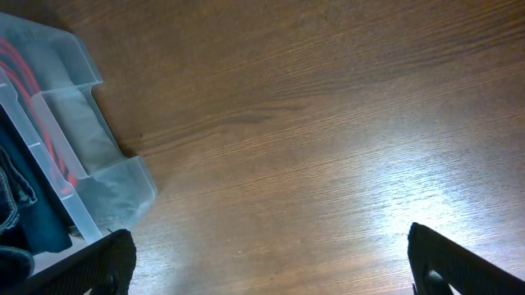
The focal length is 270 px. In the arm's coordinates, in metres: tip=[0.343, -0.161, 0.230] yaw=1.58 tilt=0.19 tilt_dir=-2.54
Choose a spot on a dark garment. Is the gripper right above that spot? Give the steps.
Dark garment: at (47, 238)
Going straight down, the gripper lands at: (282, 123)
Offset right in the image ~ -0.256 m
Offset up in the image ~ -0.122 m
Image right, in the arm's axes = (cos(yaw), sin(yaw)) = (cos(1.58), sin(1.58)) = (-0.009, 1.000)
Image up, in the arm's axes = (-sin(yaw), cos(yaw)) = (-1.000, -0.009)
Move = offset right * image right + offset up * image up = -0.256 * (-0.009, 1.000) + (-0.122) * (-1.000, -0.009) = (0.124, -0.255) m
Target = tip + move = (0.343, -0.161) + (0.124, -0.255) = (0.467, -0.416) m
Length of the move = sqrt(0.124**2 + (-0.255)**2) = 0.284 m
Lined up (within 0.02 m)? 0.284 >= 0.02, so no
